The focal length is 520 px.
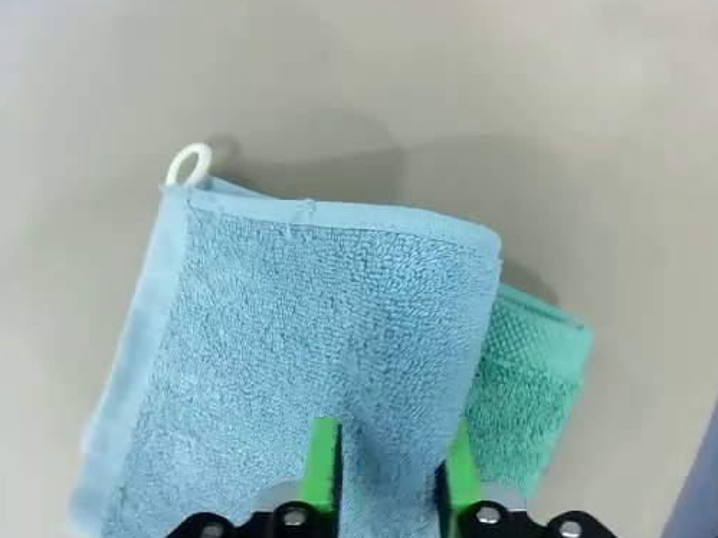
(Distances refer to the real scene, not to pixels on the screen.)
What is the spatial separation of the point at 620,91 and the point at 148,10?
0.811ft

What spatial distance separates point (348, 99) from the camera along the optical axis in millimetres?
233

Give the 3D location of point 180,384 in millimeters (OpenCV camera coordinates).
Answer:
(-66, 41, 180)

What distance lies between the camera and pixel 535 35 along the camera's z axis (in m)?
0.218

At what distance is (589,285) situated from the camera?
22.1 centimetres

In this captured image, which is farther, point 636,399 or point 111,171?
point 111,171

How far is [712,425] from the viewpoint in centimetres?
102.2

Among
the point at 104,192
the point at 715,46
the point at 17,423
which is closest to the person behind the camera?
the point at 715,46

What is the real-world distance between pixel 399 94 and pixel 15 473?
34.1cm

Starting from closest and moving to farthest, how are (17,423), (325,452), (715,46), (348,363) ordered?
(325,452) → (348,363) → (715,46) → (17,423)

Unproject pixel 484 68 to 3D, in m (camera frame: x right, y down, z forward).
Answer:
(0.056, -0.093, 0.223)

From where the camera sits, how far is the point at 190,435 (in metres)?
0.177

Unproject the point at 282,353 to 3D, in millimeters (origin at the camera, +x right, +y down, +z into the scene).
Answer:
(-25, 27, 167)

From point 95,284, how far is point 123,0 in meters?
0.162

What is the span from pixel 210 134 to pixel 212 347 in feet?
0.386

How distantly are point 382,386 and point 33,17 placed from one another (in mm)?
316

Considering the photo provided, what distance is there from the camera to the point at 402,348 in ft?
0.485

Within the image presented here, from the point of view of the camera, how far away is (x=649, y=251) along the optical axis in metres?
0.215

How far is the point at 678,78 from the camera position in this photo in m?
0.207

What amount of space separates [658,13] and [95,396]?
36.3 cm

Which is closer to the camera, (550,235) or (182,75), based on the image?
(550,235)

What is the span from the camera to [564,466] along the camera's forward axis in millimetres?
227

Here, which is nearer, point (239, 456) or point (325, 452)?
point (325, 452)
